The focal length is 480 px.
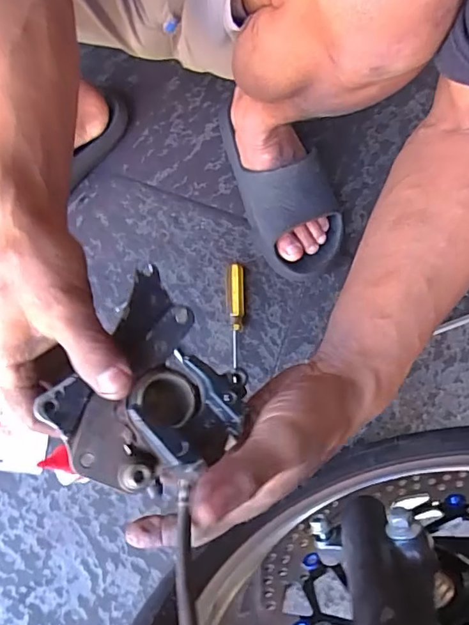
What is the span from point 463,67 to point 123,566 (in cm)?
55.9

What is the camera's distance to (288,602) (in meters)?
0.344

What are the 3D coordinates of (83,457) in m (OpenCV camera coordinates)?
(-0.083, 0.080, 0.266)

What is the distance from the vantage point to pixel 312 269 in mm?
612

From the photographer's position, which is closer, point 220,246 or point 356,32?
point 356,32

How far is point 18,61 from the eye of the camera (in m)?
0.322

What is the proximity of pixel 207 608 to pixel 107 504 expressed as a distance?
0.667 ft

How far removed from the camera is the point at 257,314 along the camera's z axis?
62.0cm

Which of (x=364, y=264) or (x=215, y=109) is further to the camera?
(x=215, y=109)

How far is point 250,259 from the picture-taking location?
636 mm

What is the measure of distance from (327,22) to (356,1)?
24mm

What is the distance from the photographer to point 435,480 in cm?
41.5

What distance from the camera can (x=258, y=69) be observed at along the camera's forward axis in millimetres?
362

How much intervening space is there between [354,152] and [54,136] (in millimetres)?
473

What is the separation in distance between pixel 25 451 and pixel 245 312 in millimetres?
309

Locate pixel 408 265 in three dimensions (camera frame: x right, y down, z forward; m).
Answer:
(0.115, -0.031, 0.320)

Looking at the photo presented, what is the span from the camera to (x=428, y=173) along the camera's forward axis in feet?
1.131

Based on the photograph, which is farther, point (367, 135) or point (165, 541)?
point (367, 135)

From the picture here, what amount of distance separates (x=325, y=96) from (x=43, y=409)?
0.292 meters

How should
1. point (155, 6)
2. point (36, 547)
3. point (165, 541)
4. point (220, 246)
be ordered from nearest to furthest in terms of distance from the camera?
point (165, 541) → point (155, 6) → point (36, 547) → point (220, 246)

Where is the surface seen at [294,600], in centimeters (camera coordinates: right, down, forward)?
(4.3, 20.5, 34.5)

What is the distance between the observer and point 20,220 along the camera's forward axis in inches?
11.09

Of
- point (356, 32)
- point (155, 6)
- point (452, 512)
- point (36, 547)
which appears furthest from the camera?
point (36, 547)
